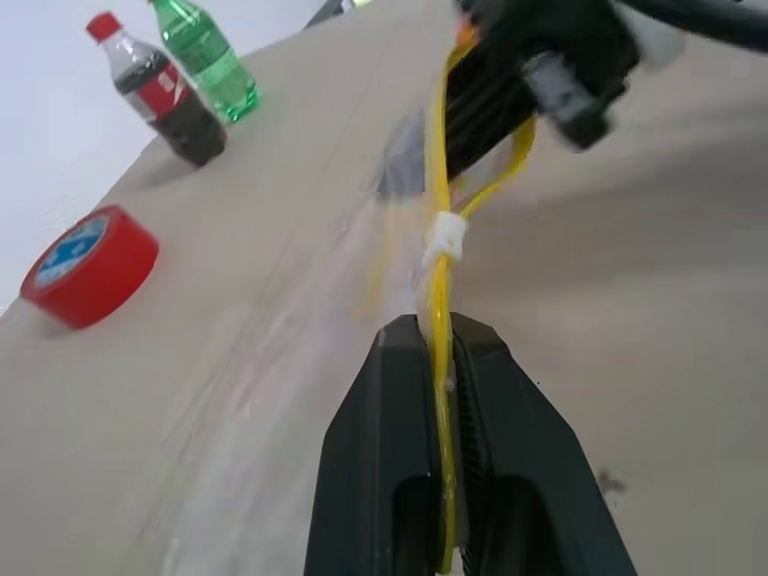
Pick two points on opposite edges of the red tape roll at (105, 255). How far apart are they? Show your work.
Physical span ≈ 9.8 cm
Edges: (49, 312), (138, 223)
Span in pixels = sqrt((138 - 49)^2 + (312 - 223)^2) = 126 px
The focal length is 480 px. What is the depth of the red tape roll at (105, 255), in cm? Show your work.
Depth = focal length * physical span / span in pixels = 480 * 9.8 / 126 = 37.3 cm
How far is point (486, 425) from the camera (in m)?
0.06
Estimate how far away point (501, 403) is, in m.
0.07
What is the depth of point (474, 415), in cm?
6.5
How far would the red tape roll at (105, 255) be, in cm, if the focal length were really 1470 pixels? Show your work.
Depth = focal length * physical span / span in pixels = 1470 * 9.8 / 126 = 114.3 cm
